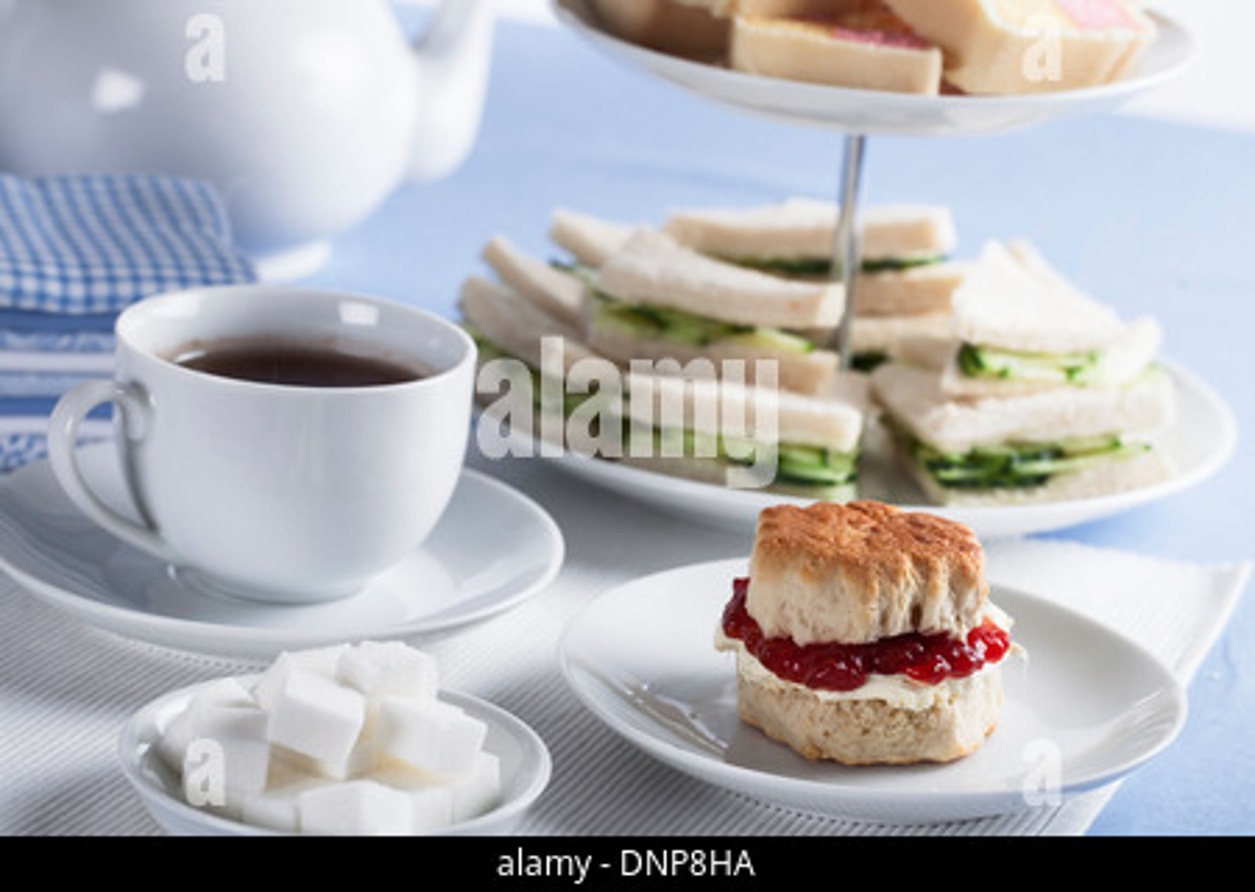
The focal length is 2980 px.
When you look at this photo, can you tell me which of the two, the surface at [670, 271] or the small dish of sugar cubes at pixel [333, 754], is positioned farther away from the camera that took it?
surface at [670, 271]
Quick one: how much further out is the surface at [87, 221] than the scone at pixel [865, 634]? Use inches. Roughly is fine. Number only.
11
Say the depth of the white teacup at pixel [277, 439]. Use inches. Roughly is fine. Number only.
30
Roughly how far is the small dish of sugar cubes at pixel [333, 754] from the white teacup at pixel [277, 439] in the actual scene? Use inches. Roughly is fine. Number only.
5
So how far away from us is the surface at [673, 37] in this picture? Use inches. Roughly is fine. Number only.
38
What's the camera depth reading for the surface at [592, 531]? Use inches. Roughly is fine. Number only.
36
